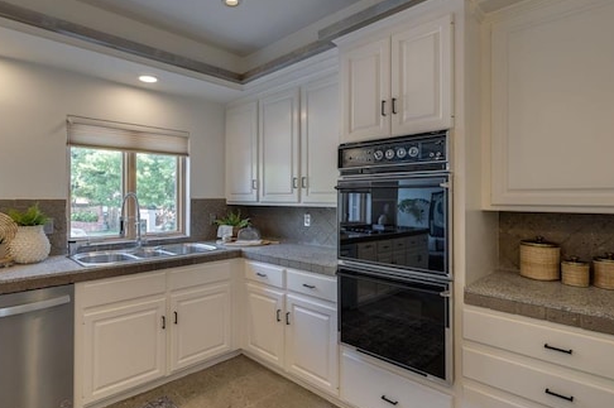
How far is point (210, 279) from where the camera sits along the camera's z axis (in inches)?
104

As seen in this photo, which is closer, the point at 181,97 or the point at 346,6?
the point at 346,6

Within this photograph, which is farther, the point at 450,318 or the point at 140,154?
the point at 140,154

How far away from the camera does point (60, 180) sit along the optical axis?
2437 mm

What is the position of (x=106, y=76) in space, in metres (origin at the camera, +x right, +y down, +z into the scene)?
(-1.64, -1.04, 2.59)

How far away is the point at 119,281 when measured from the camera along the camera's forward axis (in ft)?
6.96

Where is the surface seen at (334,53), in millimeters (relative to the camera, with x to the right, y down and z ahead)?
(175, -1054, 2407)

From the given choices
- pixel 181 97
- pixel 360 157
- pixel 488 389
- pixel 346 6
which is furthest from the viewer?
pixel 181 97

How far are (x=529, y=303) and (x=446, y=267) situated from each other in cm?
35

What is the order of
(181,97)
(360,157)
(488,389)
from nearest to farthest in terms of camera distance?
1. (488,389)
2. (360,157)
3. (181,97)

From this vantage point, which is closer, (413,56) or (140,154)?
(413,56)

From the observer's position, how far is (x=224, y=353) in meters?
2.76

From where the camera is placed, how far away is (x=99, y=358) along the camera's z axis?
205cm

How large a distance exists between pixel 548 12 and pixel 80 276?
9.63ft

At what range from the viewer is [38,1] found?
6.67ft

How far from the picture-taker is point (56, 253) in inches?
94.7

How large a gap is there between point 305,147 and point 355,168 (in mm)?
758

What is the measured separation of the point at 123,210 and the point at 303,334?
1854 mm

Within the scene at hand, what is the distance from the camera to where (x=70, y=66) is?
2.36 metres

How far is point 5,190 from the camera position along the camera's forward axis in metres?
2.18

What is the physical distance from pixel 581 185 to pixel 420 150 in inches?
28.8

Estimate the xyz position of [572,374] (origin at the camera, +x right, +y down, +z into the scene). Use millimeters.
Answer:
(1077, 699, 1552)

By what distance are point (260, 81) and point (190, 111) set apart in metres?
0.84
